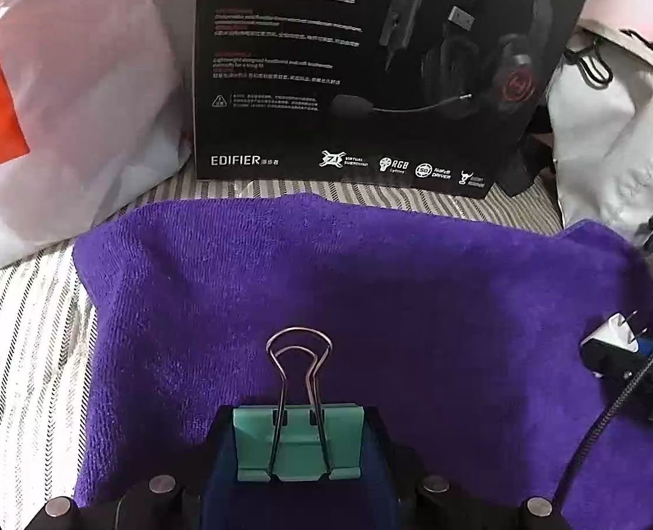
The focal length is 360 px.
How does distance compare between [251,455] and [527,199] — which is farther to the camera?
[527,199]

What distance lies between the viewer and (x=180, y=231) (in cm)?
13.3

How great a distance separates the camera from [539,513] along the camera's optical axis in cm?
5.4

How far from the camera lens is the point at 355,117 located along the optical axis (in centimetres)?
19.2

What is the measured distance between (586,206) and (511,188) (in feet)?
0.229

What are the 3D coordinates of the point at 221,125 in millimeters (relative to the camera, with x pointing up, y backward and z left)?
(78, -180, 55)

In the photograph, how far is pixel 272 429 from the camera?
0.099m

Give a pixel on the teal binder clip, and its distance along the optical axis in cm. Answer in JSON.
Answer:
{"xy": [301, 448], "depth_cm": 10.0}

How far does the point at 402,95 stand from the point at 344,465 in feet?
0.604

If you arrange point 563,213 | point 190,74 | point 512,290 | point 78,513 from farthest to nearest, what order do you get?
point 563,213 > point 512,290 > point 190,74 > point 78,513

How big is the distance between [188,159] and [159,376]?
0.493ft

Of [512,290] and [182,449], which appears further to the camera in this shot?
[512,290]

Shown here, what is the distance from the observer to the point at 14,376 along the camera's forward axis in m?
0.109

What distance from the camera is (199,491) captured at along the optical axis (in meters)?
0.062

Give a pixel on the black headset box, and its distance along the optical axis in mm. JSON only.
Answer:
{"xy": [379, 55], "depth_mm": 163}

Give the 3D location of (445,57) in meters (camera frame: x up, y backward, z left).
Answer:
(0.117, -0.166, -0.066)

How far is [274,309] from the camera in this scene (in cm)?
14.8

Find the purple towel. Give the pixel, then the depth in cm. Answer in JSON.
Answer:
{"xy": [362, 294], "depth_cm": 16.0}

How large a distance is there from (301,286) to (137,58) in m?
0.128

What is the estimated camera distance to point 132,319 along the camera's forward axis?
0.106 metres
